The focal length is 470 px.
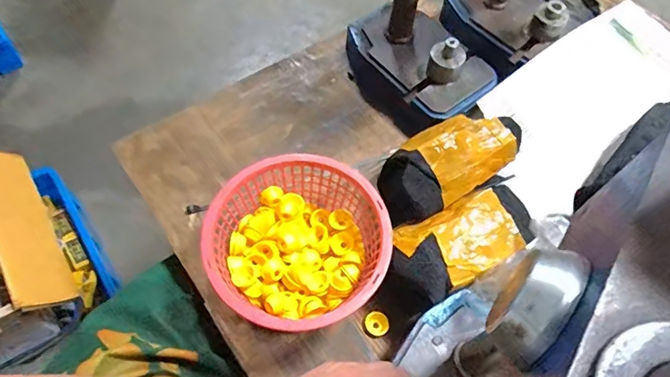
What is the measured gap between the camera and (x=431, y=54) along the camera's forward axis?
59.4 centimetres

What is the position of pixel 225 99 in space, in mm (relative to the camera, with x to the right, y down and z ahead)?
(-149, -121, 641)

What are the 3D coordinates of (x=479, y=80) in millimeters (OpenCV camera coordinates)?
(184, -138, 602)

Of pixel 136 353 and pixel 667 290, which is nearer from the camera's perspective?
pixel 667 290

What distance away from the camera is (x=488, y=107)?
62.2 centimetres

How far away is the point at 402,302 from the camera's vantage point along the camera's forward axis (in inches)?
20.02

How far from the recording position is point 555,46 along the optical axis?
63.3cm

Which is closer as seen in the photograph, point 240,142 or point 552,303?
point 552,303

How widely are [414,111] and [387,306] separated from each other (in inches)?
9.99

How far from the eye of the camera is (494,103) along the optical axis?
62.5 centimetres

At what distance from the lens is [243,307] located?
414 mm

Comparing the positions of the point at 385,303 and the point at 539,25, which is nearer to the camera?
the point at 385,303

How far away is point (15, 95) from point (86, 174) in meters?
0.45

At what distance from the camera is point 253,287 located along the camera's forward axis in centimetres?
45.8

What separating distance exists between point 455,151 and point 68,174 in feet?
5.12

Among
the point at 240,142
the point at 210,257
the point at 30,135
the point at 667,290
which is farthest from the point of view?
the point at 30,135

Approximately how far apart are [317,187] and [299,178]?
0.105 ft

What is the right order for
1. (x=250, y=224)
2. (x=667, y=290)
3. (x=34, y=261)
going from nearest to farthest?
(x=667, y=290)
(x=250, y=224)
(x=34, y=261)

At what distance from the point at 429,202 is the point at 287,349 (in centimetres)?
21.3

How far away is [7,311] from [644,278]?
31.84 inches

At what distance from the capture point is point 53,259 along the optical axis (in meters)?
0.94

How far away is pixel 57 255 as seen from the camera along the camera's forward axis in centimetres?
94.7

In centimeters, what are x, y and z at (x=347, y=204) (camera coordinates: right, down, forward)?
(1.3, 1.8, 51.2)
